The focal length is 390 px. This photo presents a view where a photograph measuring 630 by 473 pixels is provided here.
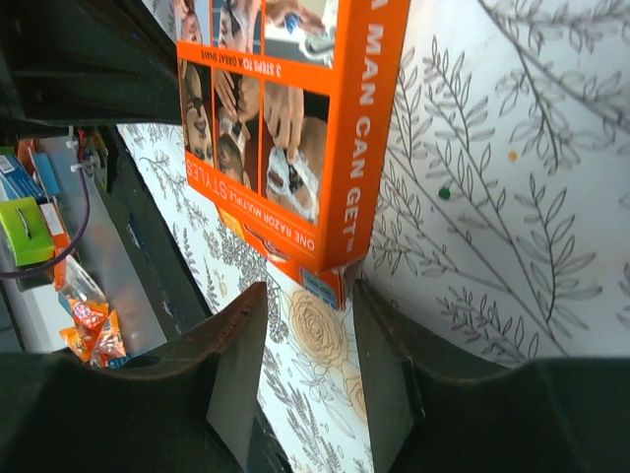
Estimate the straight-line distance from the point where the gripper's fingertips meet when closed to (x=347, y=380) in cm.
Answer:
5.4

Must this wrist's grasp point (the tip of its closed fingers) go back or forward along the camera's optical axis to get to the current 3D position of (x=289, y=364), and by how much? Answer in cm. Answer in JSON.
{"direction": "forward", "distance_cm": 6.3}

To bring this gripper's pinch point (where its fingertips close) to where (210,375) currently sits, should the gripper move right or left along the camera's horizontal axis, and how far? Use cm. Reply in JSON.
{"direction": "left", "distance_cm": 1.7}

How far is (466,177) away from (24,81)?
0.17 meters

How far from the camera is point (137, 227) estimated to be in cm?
37.0

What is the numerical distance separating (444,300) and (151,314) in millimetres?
376

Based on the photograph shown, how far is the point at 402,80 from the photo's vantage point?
0.11 m

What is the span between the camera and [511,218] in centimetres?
10.0

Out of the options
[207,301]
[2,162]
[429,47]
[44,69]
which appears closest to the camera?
[429,47]

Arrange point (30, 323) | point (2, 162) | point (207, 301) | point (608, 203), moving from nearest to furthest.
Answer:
point (608, 203)
point (207, 301)
point (2, 162)
point (30, 323)

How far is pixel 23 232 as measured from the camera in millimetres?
616

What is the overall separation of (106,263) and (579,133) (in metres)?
0.57

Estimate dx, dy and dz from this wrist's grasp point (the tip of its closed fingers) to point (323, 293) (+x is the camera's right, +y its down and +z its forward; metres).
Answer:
(0.005, 0.001, 0.003)

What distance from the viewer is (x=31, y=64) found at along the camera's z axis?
0.495 ft

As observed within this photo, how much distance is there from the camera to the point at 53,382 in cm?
3.3

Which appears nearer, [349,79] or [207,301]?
[349,79]

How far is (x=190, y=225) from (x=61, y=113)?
11.0cm

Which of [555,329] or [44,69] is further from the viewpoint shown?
[44,69]

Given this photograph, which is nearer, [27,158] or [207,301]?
[207,301]

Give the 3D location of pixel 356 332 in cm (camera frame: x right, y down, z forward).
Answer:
(1.5, 3.3, 14.1)

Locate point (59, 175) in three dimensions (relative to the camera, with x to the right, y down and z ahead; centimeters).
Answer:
(-42.4, -10.8, 63.5)

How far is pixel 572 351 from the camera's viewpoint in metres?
0.10

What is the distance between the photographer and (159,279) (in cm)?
35.7

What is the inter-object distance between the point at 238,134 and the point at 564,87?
3.95 inches

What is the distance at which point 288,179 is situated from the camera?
126mm

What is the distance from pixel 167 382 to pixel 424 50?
10.3 centimetres

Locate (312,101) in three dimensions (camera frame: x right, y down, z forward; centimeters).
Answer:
(-0.1, -3.9, 10.9)
